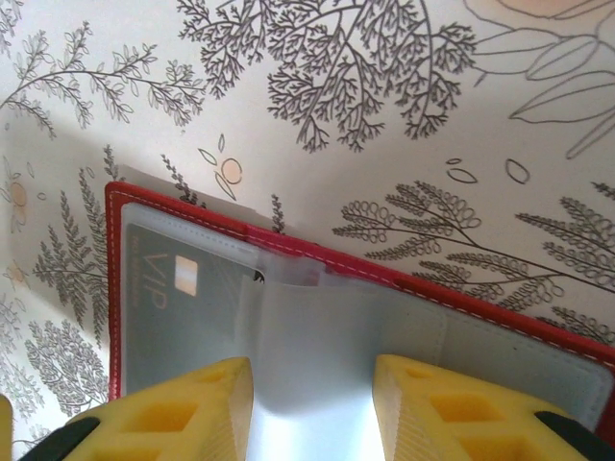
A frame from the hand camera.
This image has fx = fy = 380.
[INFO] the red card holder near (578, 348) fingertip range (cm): 5.7
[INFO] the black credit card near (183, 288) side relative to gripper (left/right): left
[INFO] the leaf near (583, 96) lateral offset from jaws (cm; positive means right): 4.8
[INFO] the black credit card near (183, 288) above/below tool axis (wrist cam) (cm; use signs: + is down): -0.8
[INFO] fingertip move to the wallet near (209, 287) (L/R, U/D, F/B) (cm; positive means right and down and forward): (-3.0, -1.1, 2.1)
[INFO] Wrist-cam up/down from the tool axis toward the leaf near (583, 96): up
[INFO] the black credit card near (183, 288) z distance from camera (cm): 11.3
